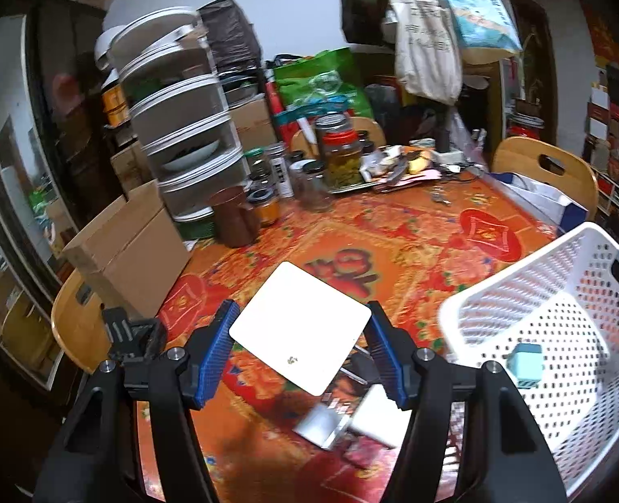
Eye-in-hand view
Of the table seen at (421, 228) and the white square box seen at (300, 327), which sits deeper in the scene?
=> The table.
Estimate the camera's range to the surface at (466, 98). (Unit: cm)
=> 76.2 cm.
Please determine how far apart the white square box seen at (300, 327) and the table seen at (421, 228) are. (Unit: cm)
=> 42.1 cm.
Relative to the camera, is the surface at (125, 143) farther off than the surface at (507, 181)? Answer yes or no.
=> Yes.
